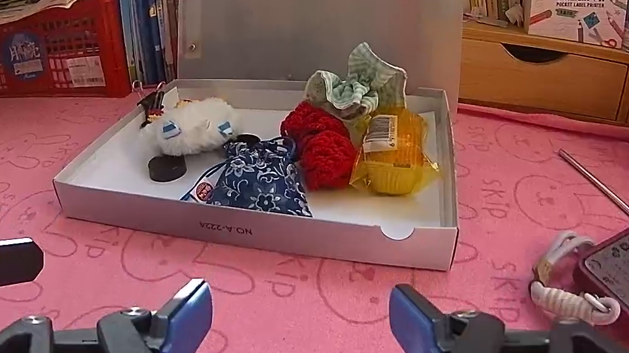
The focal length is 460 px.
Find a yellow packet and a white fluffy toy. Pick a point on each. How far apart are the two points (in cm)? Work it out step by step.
Yellow packet: at (390, 164), depth ≈ 32.3 cm
White fluffy toy: at (191, 127), depth ≈ 37.4 cm
Difference across the image ≈ 15.9 cm
Depth difference = 37.4 − 32.3 = 5.1 cm
Straight-line distance = √(difference across the image² + depth difference²) = √(15.9² + 5.1²) = 16.7 cm
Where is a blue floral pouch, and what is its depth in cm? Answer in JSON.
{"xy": [260, 178], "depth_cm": 31.7}
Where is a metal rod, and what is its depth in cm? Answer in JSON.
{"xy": [600, 186], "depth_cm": 34.6}
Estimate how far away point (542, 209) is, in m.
0.33
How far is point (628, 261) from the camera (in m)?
0.24
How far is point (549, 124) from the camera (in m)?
0.44
